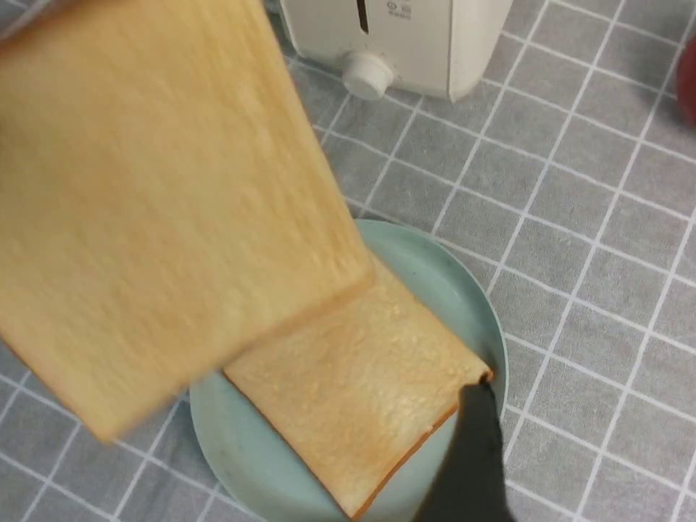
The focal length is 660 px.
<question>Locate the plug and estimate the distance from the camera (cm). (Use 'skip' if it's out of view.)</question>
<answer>skip</answer>
